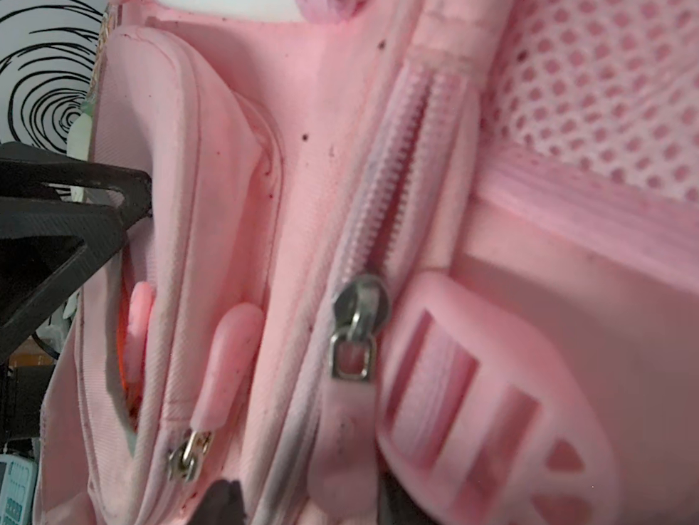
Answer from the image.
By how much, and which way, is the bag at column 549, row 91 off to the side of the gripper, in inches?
Around 1.3in right.

